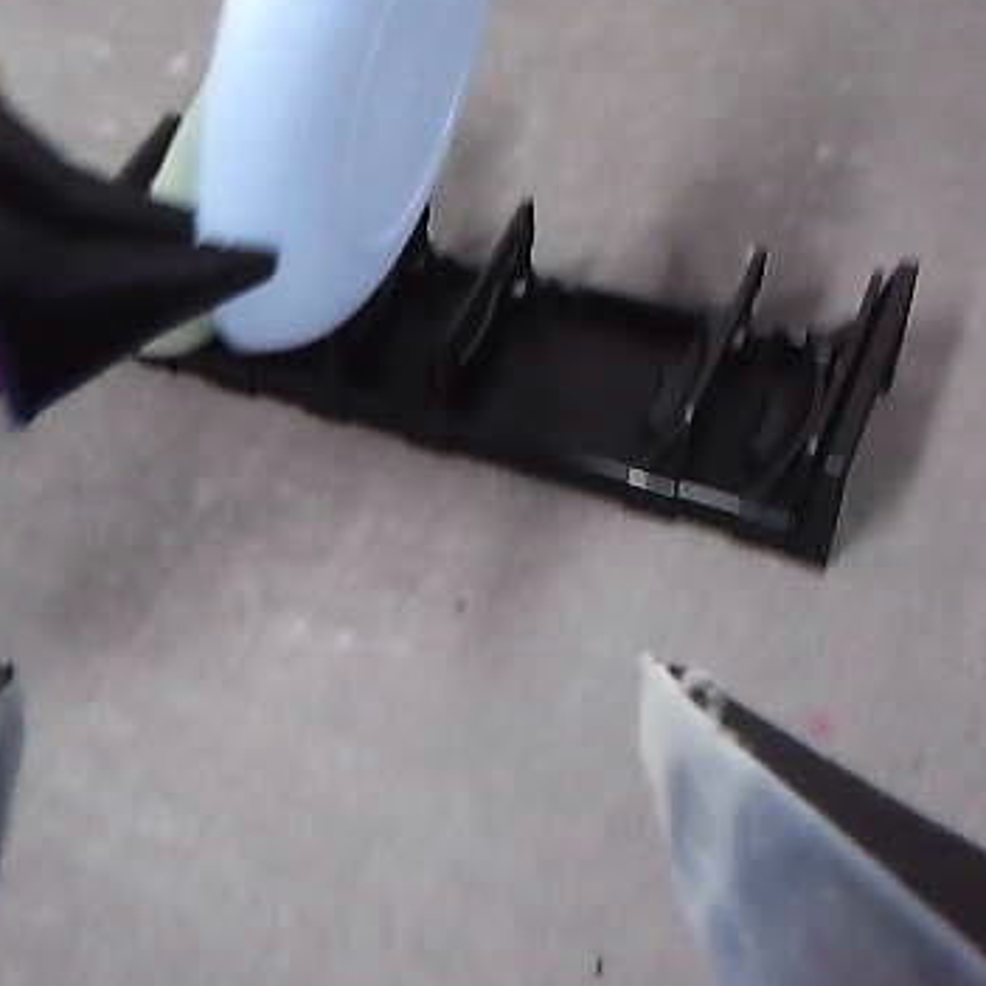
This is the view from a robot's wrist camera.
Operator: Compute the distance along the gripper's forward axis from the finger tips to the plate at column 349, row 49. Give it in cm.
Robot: 28
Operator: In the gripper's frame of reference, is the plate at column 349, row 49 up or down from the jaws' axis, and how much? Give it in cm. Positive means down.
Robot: -5
